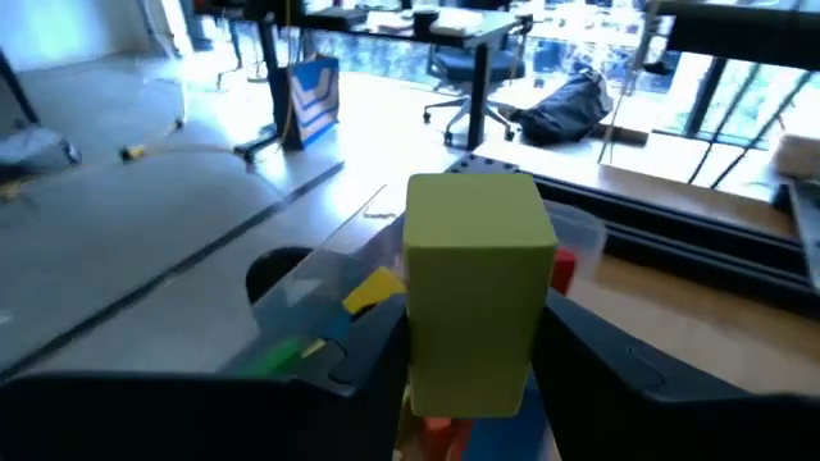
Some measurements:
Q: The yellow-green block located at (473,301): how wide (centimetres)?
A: 2.8 cm, roughly.
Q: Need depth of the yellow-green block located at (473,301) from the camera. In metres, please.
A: Around 0.085 m.
